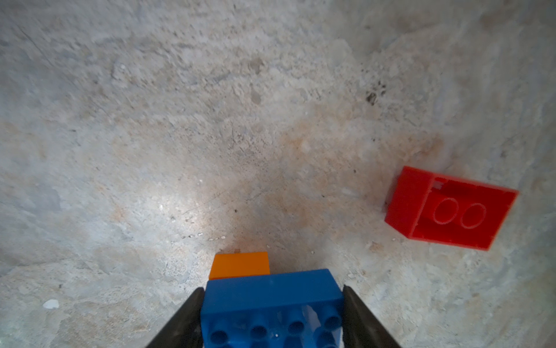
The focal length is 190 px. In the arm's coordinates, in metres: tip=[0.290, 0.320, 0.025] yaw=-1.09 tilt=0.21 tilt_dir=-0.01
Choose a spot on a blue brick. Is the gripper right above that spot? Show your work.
Blue brick: at (270, 310)
Spot straight below the gripper: (271, 295)
Offset right in the picture ≈ -0.002 m
Offset up in the picture ≈ 0.007 m (measured in the arm's xy plane; from this camera angle, the point appears below the landing spot)
Picture right, in the arm's axes = (cos(yaw), sin(yaw)) = (cos(-1.09), sin(-1.09)) = (0.462, -0.887)
Picture up, in the arm's axes = (-sin(yaw), cos(yaw)) = (0.887, 0.462)
Move = offset right * picture right + offset up * picture up = -0.002 * (0.462, -0.887) + 0.007 * (0.887, 0.462) = (0.005, 0.005) m
Goal = tip + move = (0.290, 0.320) + (0.005, 0.005) = (0.295, 0.325) m
Distance to move = sqrt(0.005^2 + 0.005^2) = 0.007 m
Lined up (within 0.02 m)? 0.007 < 0.02, so yes
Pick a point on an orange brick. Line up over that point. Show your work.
Orange brick: at (239, 265)
Spot straight below the gripper: (271, 295)
Offset right in the picture ≈ -0.016 m
Offset up in the picture ≈ 0.011 m
Picture right, in the arm's axes = (cos(yaw), sin(yaw)) = (cos(-1.09), sin(-1.09)) = (0.462, -0.887)
Picture up, in the arm's axes = (-sin(yaw), cos(yaw)) = (0.887, 0.462)
Move = offset right * picture right + offset up * picture up = -0.016 * (0.462, -0.887) + 0.011 * (0.887, 0.462) = (0.002, 0.019) m
Goal = tip + move = (0.290, 0.320) + (0.002, 0.019) = (0.292, 0.339) m
Distance to move = sqrt(0.002^2 + 0.019^2) = 0.019 m
Already lined up (within 0.02 m)? 0.019 < 0.02, so yes
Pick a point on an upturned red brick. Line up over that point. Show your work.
Upturned red brick: at (448, 208)
Spot straight below the gripper: (271, 295)
Offset right in the picture ≈ 0.076 m
Offset up in the picture ≈ 0.043 m
Picture right, in the arm's axes = (cos(yaw), sin(yaw)) = (cos(-1.09), sin(-1.09)) = (0.462, -0.887)
Picture up, in the arm's axes = (-sin(yaw), cos(yaw)) = (0.887, 0.462)
Move = offset right * picture right + offset up * picture up = 0.076 * (0.462, -0.887) + 0.043 * (0.887, 0.462) = (0.073, -0.048) m
Goal = tip + move = (0.290, 0.320) + (0.073, -0.048) = (0.363, 0.272) m
Distance to move = sqrt(0.073^2 + (-0.048)^2) = 0.087 m
Already lined up (within 0.02 m)? 0.087 >= 0.02, so no
